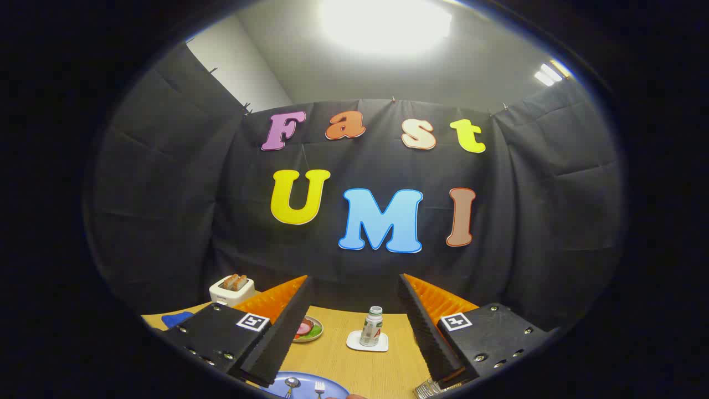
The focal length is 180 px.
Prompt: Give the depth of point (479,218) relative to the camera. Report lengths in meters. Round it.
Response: 0.48 m

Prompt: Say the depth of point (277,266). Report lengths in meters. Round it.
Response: 0.54 m

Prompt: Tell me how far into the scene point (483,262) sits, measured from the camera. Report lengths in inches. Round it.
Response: 18 in

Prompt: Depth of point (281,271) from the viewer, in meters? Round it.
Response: 0.54 m

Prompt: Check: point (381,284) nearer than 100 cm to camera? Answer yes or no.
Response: Yes

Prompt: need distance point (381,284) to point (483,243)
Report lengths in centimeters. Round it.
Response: 36 cm

